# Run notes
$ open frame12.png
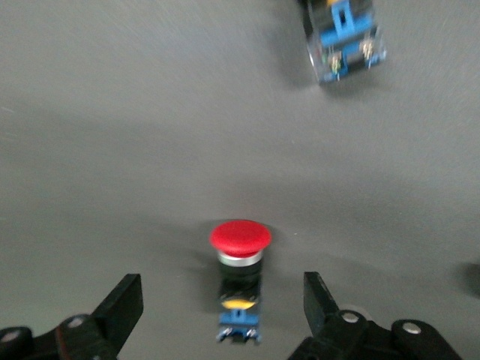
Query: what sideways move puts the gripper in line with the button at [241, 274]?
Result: 0.01 metres to the right
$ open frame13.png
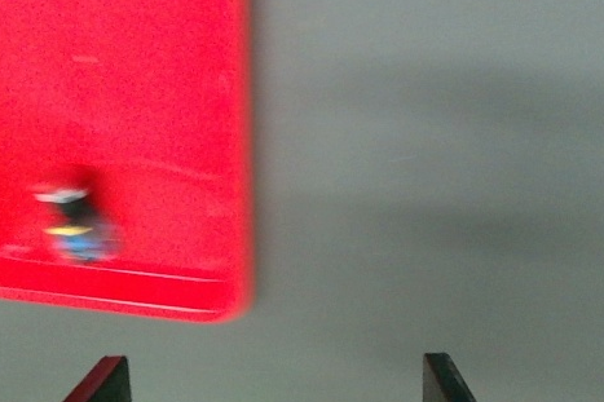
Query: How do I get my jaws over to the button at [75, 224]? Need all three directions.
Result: 0.18 metres to the left, 0.02 metres up and 0.24 metres forward
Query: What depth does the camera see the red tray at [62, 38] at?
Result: roughly 0.36 metres
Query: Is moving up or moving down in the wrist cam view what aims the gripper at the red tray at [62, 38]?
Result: up
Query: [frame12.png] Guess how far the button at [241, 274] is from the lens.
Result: roughly 0.19 metres
